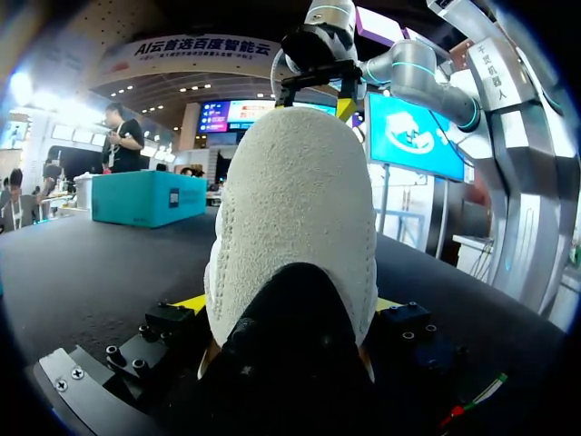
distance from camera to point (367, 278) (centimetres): 6.2
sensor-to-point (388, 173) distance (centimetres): 145.8
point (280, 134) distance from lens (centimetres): 5.8
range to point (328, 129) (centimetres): 5.9
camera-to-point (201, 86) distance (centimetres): 530.6
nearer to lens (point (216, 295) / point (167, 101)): point (216, 295)
